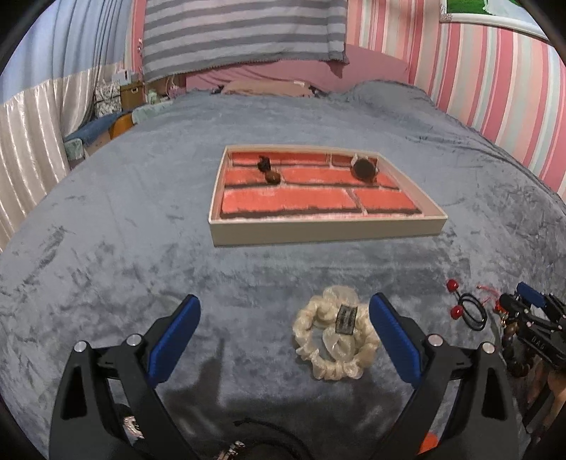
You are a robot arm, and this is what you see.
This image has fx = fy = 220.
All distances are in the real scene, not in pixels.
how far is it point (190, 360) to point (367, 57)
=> 218.8 centimetres
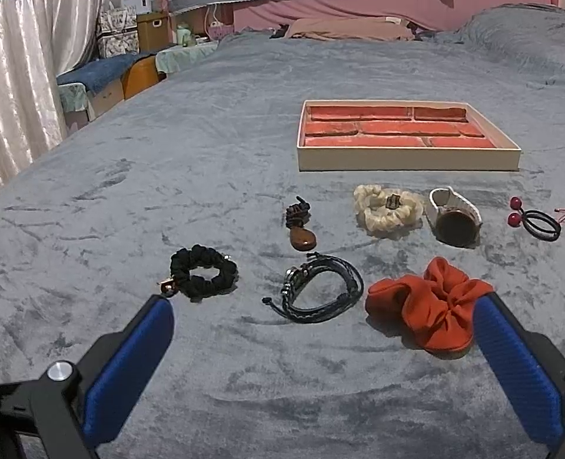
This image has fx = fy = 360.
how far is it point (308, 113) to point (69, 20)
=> 186.9 centimetres
